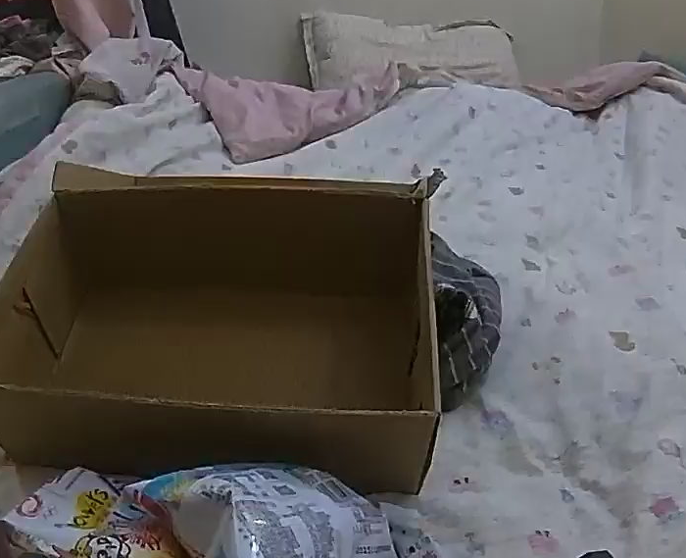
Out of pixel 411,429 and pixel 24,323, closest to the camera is pixel 411,429.
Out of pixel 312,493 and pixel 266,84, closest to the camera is pixel 312,493.
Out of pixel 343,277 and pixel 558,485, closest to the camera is pixel 558,485.
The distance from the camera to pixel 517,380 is 441 millimetres.
